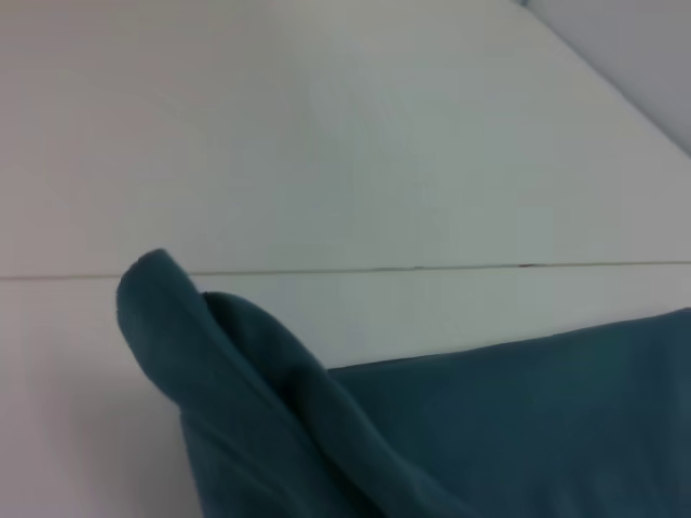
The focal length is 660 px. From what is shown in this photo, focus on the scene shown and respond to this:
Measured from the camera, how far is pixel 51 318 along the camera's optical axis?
0.957 ft

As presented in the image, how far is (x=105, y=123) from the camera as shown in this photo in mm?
408

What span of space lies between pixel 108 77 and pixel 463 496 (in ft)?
1.132

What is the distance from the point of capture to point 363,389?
0.332m

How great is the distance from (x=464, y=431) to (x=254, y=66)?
0.348 meters

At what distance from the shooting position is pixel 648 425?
40.7cm

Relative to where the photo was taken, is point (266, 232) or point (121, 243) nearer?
point (121, 243)

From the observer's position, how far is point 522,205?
561 millimetres

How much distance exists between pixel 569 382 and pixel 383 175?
0.201 m

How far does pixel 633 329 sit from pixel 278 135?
0.295m

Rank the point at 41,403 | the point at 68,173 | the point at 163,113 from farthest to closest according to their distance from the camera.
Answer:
the point at 163,113
the point at 68,173
the point at 41,403

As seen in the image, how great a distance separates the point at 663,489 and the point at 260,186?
0.297 m

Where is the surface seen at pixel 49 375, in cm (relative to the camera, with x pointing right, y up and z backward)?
(-11.8, -4.6, -27.2)

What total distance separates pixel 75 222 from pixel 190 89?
177 millimetres

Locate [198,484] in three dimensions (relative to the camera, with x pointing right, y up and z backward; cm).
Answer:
(-5.6, -8.9, -26.5)

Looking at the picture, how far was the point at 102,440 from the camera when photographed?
26.1cm

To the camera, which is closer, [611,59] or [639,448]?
[639,448]

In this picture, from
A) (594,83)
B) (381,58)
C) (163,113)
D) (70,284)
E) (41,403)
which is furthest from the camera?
(594,83)

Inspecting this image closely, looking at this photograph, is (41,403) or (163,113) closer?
(41,403)

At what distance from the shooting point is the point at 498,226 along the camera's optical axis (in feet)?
1.697

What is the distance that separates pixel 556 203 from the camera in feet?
1.938

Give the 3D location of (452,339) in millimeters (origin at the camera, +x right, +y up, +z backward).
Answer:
(68, -46, -393)

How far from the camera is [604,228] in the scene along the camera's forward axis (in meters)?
0.595
